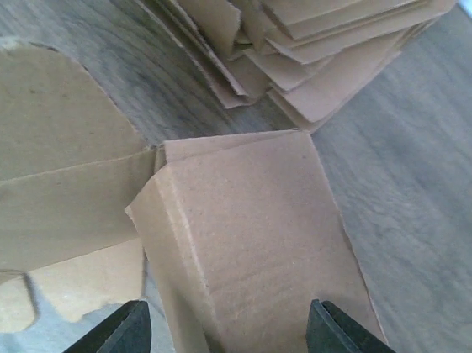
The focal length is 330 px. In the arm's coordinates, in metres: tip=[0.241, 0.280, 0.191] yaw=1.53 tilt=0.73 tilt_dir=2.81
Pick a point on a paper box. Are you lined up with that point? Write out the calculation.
Paper box: pixel (236, 216)
Spot straight below the gripper: (229, 320)
Gap right in the image: about 0.001 m
Gap up in the image: about 0.029 m
Image right, in the arm's axes = (cos(yaw), sin(yaw)) = (cos(1.53), sin(1.53)) = (0.041, 0.999)
Image up, in the arm's axes = (-sin(yaw), cos(yaw)) = (-0.999, 0.041)
Move = gap right * image right + gap up * image up = 0.001 * (0.041, 0.999) + 0.029 * (-0.999, 0.041) = (-0.029, 0.002) m
Goal = tip + move = (0.241, 0.280) + (-0.029, 0.002) = (0.212, 0.282) m
Length of the move = sqrt((-0.029)^2 + 0.002^2) = 0.029 m
Lined up (within 0.02 m)? 0.029 >= 0.02, so no
